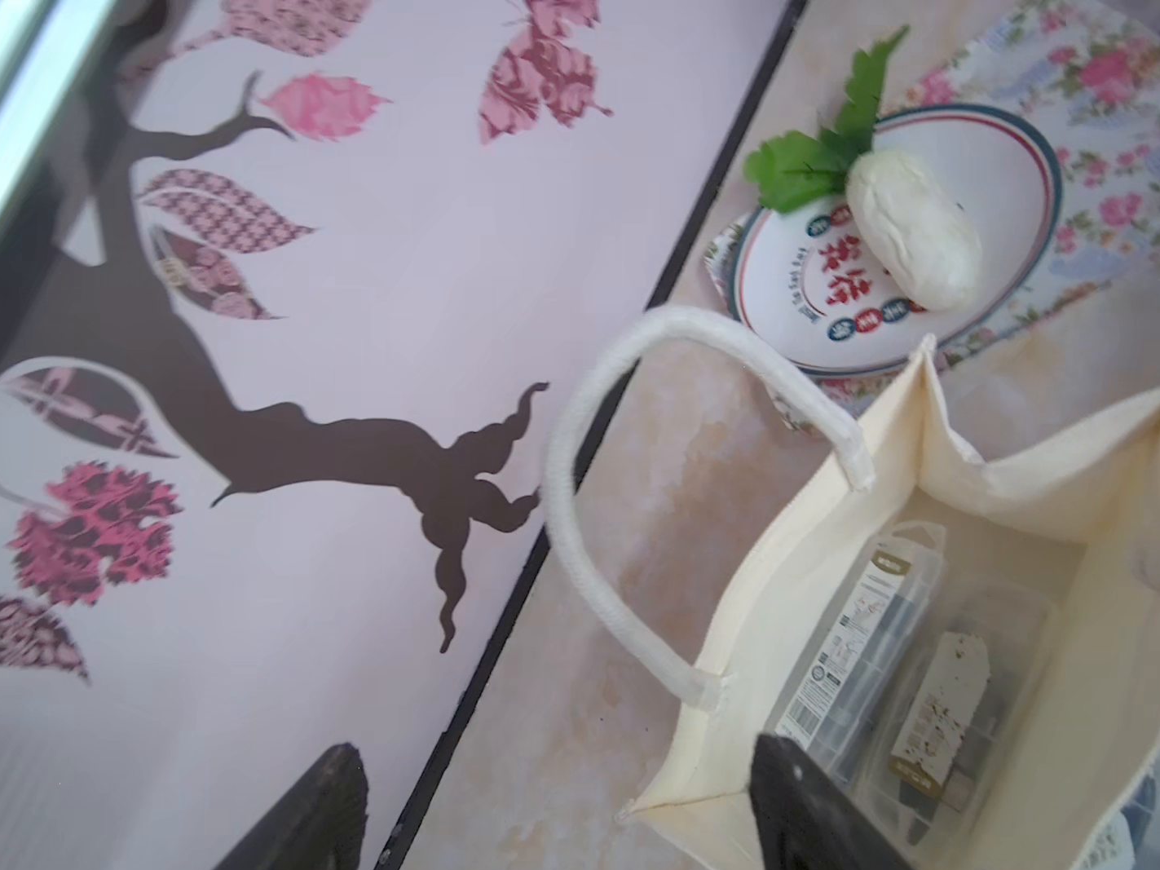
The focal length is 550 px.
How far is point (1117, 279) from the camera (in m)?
0.31
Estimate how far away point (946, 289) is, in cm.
32.8
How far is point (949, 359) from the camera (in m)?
0.34
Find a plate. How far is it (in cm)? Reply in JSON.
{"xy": [813, 290], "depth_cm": 41.1}
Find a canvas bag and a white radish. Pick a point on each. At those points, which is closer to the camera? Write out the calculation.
Canvas bag: at (1100, 487), depth ≈ 21.7 cm
White radish: at (915, 229), depth ≈ 33.4 cm
Comparison: 21.7 < 33.4
Closer to the camera: canvas bag
